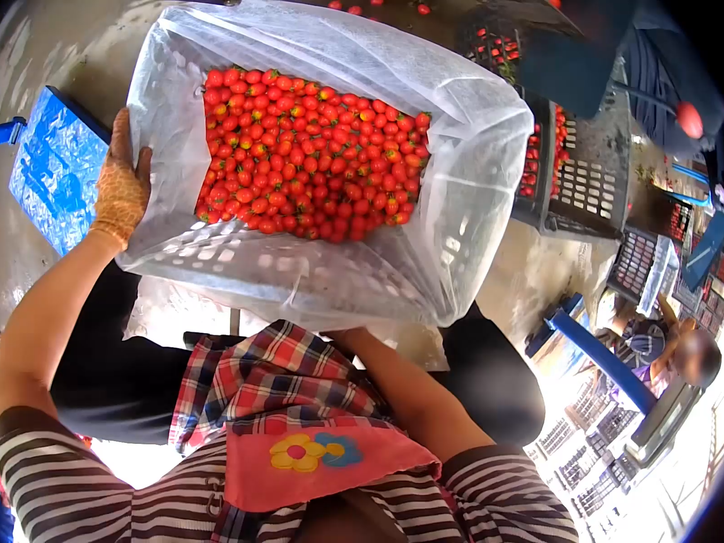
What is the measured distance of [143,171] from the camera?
223mm

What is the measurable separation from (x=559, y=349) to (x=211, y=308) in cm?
117.0

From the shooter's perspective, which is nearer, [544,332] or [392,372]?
[392,372]

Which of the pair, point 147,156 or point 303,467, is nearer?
point 303,467

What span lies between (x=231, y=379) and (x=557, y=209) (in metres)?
0.82

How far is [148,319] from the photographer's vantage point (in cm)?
54.6

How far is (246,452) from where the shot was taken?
0.530 feet

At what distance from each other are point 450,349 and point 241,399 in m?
0.36

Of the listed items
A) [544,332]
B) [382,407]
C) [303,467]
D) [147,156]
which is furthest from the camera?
[544,332]

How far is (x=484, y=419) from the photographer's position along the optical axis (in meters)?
0.37

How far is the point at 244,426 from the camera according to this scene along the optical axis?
199 millimetres

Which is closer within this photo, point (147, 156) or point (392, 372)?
point (147, 156)

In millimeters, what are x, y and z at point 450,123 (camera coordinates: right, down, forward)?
(141, -228, 370)

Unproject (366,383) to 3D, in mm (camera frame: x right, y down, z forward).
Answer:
(8, 153, 361)

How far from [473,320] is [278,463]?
42.7 centimetres

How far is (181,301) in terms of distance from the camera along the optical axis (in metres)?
0.56

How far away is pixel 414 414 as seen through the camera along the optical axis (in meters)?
0.30

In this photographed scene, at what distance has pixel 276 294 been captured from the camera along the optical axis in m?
0.31

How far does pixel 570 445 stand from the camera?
1149mm

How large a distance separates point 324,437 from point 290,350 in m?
0.15

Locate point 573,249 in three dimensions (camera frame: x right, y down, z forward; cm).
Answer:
(75.0, -8.5, 77.0)

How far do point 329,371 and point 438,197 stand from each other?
11.29 inches

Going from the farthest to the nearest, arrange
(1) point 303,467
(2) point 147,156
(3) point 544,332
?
(3) point 544,332
(2) point 147,156
(1) point 303,467
